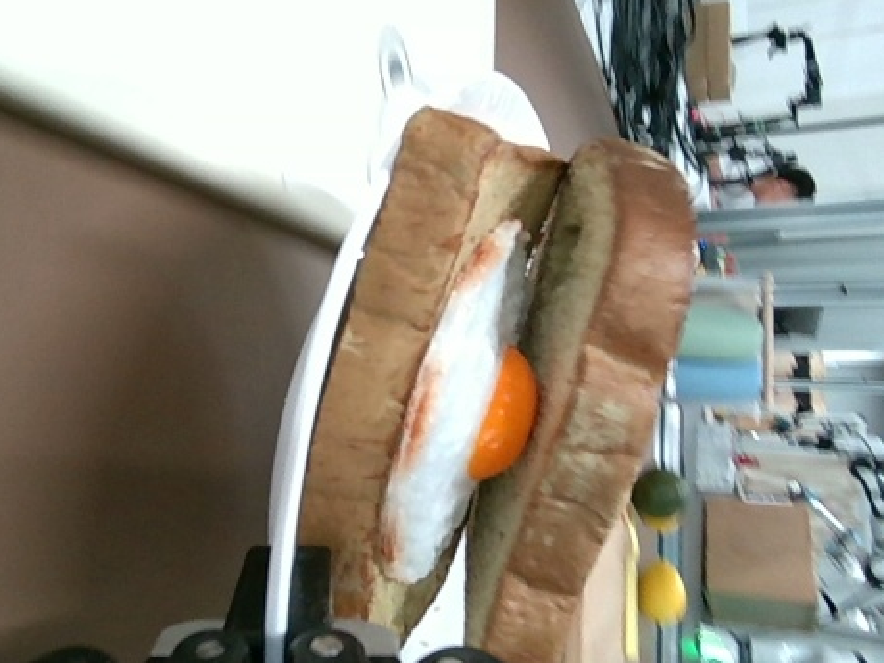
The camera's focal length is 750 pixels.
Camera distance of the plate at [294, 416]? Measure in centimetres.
14.8 centimetres

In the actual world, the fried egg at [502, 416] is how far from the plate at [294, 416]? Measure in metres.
0.051 metres

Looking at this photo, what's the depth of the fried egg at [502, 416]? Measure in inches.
6.7 inches

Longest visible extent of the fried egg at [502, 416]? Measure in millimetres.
88 millimetres

